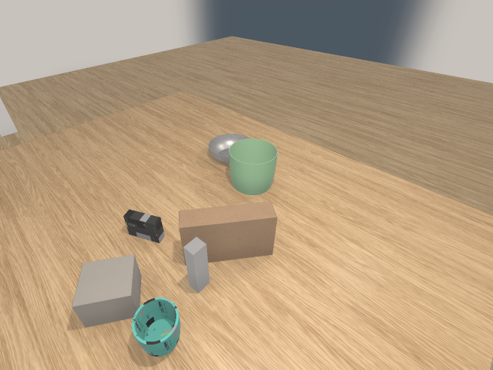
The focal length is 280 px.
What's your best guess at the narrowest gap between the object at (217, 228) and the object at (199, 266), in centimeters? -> about 1.9 cm
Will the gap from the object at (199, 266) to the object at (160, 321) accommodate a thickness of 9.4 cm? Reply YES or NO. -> NO
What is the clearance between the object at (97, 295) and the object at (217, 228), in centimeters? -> about 6.5 cm
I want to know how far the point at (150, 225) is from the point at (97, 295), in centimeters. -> about 12.8 cm
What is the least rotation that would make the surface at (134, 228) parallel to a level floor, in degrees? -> about 90°
